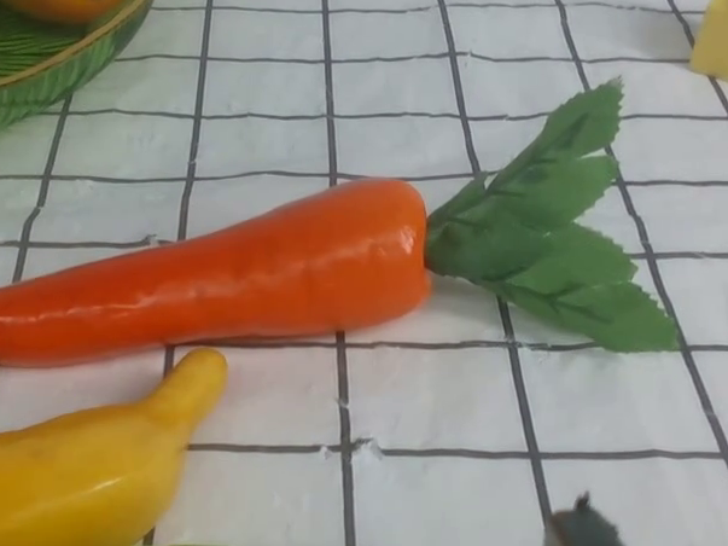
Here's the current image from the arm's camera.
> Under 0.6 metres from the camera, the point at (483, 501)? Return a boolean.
true
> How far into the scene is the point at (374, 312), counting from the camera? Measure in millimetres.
297 millimetres
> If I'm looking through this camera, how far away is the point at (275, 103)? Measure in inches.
15.5 inches
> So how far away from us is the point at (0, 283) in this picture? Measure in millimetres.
318 millimetres
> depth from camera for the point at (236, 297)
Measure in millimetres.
288 millimetres
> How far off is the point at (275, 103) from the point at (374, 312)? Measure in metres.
0.124 metres
